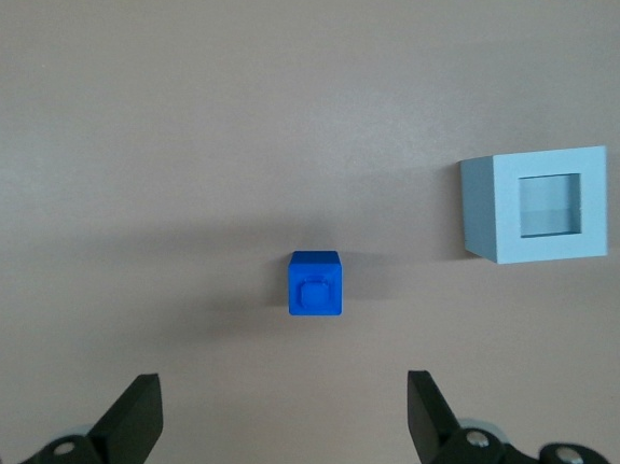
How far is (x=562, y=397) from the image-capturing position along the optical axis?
437 mm

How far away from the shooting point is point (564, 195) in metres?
0.344

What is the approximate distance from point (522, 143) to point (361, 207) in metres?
0.171

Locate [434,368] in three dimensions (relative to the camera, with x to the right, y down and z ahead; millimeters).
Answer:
(130, 144, 436)

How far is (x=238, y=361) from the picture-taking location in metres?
0.438

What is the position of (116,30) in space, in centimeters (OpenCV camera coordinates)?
(-18.8, -19.6, 40.0)

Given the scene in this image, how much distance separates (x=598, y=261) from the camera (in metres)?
0.419

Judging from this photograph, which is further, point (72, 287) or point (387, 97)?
point (72, 287)

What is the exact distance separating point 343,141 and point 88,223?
271 millimetres

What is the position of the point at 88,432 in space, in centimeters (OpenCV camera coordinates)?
(-5.6, 5.1, 10.6)

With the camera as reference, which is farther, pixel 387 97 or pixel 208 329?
pixel 208 329

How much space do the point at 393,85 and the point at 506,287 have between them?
0.772ft

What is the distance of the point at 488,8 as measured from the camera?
39.2 centimetres

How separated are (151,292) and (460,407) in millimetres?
348

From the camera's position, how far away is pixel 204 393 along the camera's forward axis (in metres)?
0.443

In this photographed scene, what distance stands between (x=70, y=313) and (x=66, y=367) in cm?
6.0

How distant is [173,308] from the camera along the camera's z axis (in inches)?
17.03

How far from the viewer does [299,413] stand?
444mm

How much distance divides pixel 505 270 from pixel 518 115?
156 mm

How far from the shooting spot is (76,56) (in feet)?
1.325
